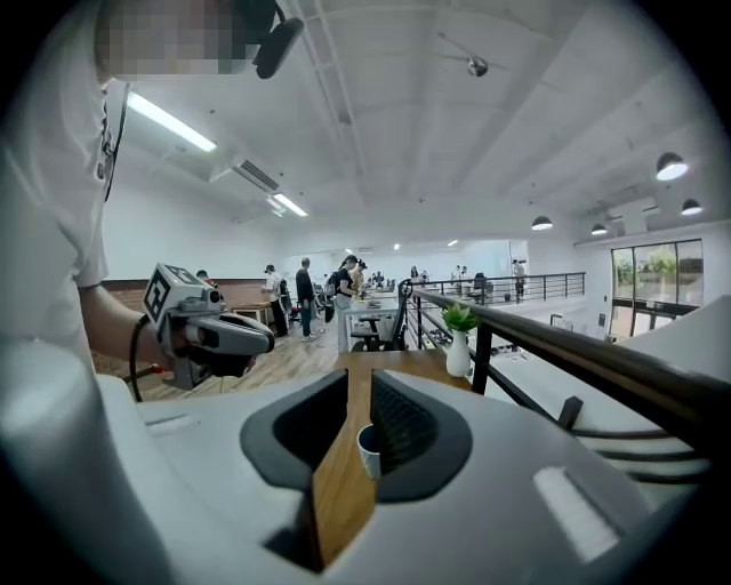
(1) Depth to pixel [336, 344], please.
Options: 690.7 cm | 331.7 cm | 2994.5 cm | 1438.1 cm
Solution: 331.7 cm
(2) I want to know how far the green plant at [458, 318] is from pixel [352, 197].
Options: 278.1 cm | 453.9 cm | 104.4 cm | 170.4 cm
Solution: 453.9 cm
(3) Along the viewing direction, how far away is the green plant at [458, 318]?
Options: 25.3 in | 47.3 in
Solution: 25.3 in
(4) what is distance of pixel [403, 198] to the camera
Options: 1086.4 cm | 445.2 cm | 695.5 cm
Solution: 445.2 cm
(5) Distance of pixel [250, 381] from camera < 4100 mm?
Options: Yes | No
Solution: Yes
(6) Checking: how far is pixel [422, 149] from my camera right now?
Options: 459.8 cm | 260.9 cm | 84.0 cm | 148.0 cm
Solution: 260.9 cm
